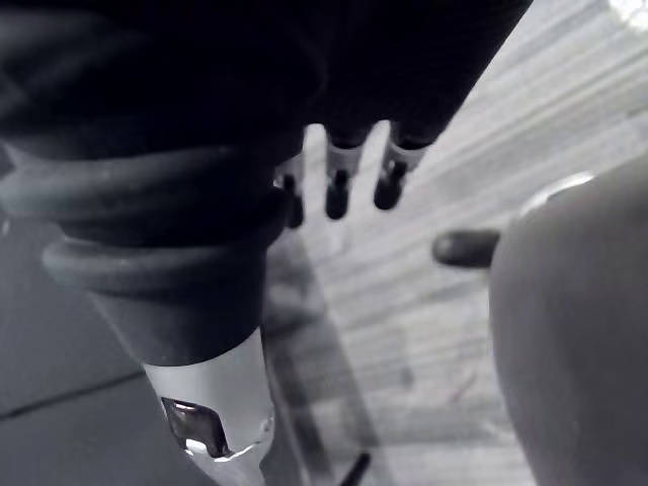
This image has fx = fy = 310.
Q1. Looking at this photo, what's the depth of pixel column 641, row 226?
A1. 0.127 m

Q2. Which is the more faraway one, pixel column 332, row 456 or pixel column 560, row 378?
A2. pixel column 332, row 456

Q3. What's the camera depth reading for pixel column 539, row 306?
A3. 0.156 m

